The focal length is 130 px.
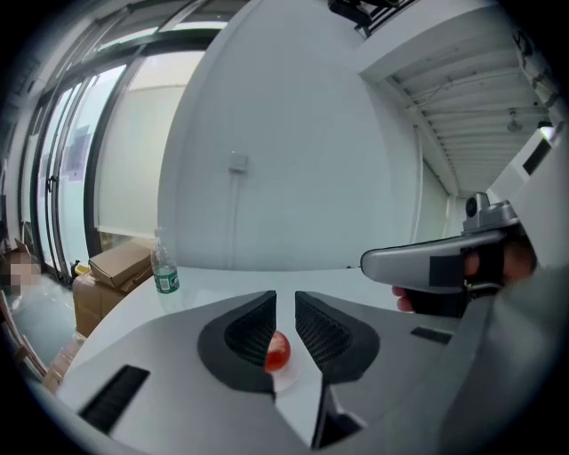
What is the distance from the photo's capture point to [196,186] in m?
0.536

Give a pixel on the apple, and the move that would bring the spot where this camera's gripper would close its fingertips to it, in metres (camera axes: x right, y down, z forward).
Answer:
[277,351], offset (-0.024, 0.160, 0.069)

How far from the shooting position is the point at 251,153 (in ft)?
1.962

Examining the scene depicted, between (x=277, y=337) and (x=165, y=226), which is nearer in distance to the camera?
(x=277, y=337)

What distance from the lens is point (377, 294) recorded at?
0.462 metres

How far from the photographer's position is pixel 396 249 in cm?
8.7

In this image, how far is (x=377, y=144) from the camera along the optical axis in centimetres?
87.6

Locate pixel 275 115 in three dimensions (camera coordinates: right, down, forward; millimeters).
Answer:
(-66, -589, 600)

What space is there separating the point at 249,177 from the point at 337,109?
2.521ft

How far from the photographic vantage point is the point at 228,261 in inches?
25.13

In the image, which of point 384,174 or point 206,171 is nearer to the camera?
point 206,171

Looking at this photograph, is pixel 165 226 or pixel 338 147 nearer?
pixel 165 226

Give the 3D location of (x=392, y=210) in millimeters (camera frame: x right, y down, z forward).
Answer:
(947, -144, 1033)

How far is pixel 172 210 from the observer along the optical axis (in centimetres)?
50.0

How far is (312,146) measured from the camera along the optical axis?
27.47 inches

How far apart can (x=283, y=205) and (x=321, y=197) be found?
0.237 m

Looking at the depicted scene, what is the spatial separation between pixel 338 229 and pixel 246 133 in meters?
0.756

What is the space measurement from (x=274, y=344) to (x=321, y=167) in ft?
2.635
